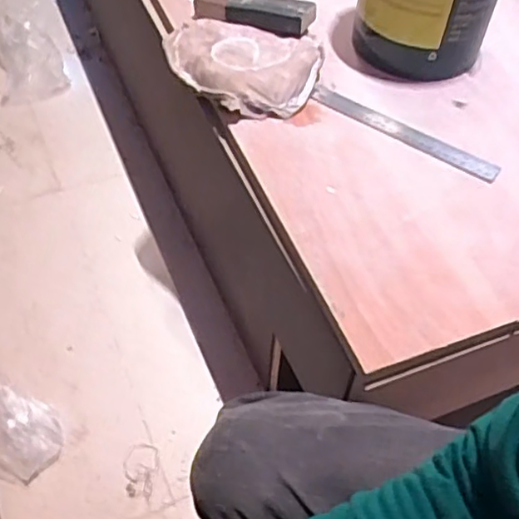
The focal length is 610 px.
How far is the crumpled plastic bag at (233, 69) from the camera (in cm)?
74.0
